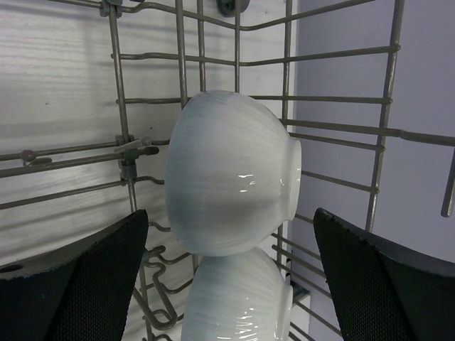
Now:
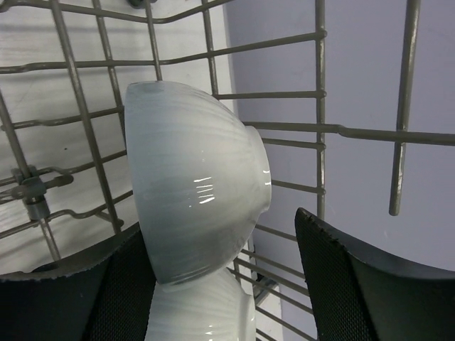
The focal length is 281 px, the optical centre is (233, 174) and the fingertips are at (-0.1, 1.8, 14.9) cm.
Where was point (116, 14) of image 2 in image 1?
[213, 20]
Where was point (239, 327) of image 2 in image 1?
[279, 312]
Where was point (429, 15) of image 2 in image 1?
out of view
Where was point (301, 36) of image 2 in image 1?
[374, 49]
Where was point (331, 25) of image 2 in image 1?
[405, 39]
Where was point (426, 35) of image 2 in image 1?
out of view
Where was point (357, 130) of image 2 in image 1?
[420, 134]
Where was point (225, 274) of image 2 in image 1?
[268, 260]
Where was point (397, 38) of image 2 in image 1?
out of view
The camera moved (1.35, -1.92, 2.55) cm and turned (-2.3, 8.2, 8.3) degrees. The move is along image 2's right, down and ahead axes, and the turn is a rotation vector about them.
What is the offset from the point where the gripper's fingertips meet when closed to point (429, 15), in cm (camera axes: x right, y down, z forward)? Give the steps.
Same point in image 1: out of view, so can't triangulate
Estimated depth ~ 22.7 cm
Right of the camera ~ 16.1 cm
Down from the camera ~ -13.1 cm
From the fingertips = (right, down, depth) - fingertips = (16.1, -13.1, 22.7) - (-0.1, 1.8, 14.9) = (16.2, -14.9, 7.8) cm
Between the fingers? no
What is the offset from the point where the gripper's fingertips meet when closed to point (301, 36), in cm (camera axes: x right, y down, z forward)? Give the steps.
Same point in image 1: (374, 49)
Lens distortion: small
With the camera's turn undone = (374, 49) rotated by (2.3, -8.2, -8.3) degrees = (310, 27)
Disparity in x = 310 - 301 = 9 px, too small to triangulate
Estimated depth ~ 14.3 cm
Right of the camera = (x - centre x) * depth / focal length = (301 - 233) * 14.3 / 281 = 3.5 cm
Down from the camera = (y - centre y) * depth / focal length = (36 - 174) * 14.3 / 281 = -7.0 cm
From the fingertips = (right, down, depth) - fingertips = (3.5, -7.0, 14.3) - (-0.1, 1.8, 14.9) = (3.6, -8.8, -0.6) cm
Between the fingers? no
